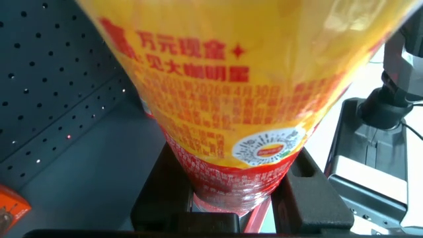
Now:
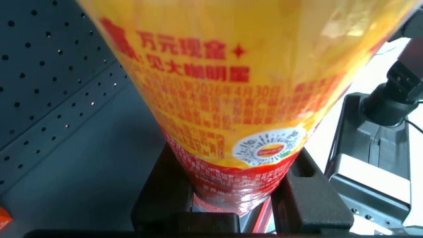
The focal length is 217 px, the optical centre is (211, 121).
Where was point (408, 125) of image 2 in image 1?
[406, 128]
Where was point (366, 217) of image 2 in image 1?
[364, 217]
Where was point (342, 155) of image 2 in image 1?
[340, 157]
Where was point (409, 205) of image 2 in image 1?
[406, 205]
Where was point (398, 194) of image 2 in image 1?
[395, 194]
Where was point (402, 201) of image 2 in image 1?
[399, 201]
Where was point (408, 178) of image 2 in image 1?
[406, 179]
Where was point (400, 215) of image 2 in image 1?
[398, 215]
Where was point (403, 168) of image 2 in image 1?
[400, 170]
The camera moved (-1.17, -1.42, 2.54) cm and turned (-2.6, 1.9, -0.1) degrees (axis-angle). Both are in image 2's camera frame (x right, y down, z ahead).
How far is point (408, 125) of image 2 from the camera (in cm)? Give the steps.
Same point in image 1: (406, 128)
Lens distortion: small
With the camera's turn undone = (406, 128) rotated by (2.6, -1.9, 0.1) degrees = (393, 118)
Parallax in x = 393 - 408 = -15 px
Pixels from centre = 393 - 211 = 182 px
Depth = (focal length * move right - pixels from centre * move ahead) / parallax = (217 * (-1.17) - 182 * 2.54) / (-15) = (-253.89 - 462.28) / (-15) = -716.17 / (-15) = 47.7 cm
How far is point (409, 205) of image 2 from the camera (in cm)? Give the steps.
Same point in image 1: (406, 205)
Lens distortion: small
With the camera's turn undone = (406, 205) rotated by (2.6, -1.9, 0.1) degrees = (390, 192)
Parallax in x = 390 - 409 = -19 px
Pixels from centre = 390 - 211 = 179 px
Depth = (focal length * move right - pixels from centre * move ahead) / parallax = (217 * (-1.17) - 179 * 2.54) / (-19) = (-253.89 - 454.66) / (-19) = -708.55 / (-19) = 37.3 cm
